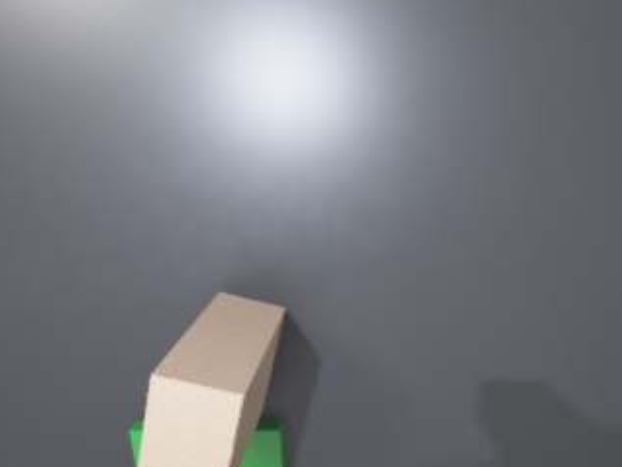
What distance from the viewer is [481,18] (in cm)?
25.8

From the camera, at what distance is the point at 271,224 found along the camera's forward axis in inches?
12.02

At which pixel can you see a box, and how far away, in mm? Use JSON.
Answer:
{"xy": [207, 409], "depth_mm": 231}

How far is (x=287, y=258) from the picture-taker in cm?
30.9

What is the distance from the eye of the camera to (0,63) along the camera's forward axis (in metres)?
0.304

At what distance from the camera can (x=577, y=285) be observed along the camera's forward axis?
28.6cm
